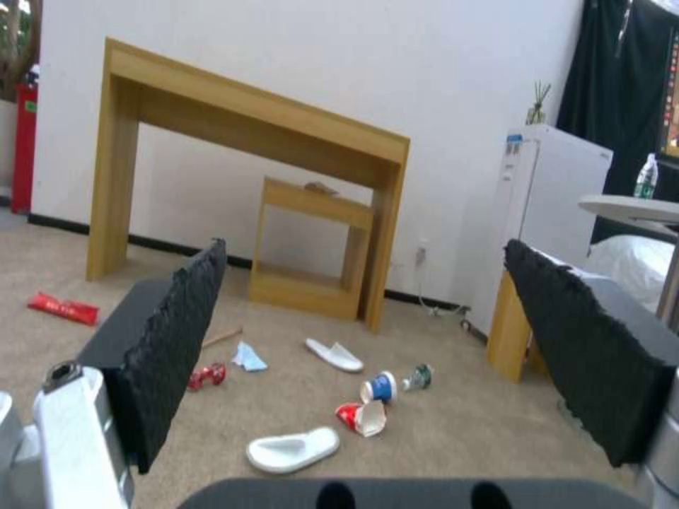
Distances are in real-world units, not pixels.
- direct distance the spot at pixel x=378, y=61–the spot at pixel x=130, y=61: 4.7 ft.
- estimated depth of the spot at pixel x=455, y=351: 6.0 ft.
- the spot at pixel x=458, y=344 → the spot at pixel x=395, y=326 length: 1.2 ft.
